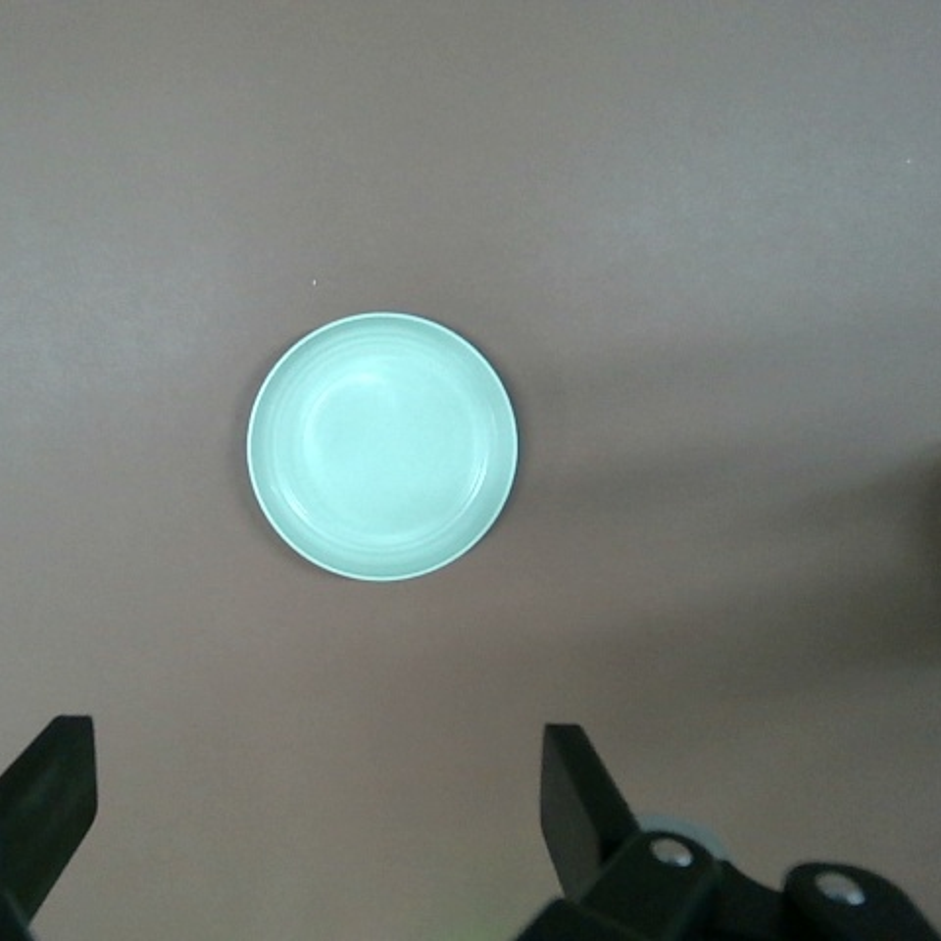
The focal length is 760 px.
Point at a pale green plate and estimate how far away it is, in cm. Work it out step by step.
Location: (385, 430)
Endpoints: (287, 542), (477, 352)
Size in pixels = sqrt((477 - 287)^2 + (542 - 352)^2) = 269 px
Physical size ≈ 18.8 cm
Distance from the camera = focal length * physical size / size in pixels = 760 * 18.8 / 269 = 53.1 cm
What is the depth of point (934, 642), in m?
0.559
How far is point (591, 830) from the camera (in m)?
0.109
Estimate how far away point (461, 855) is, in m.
0.590
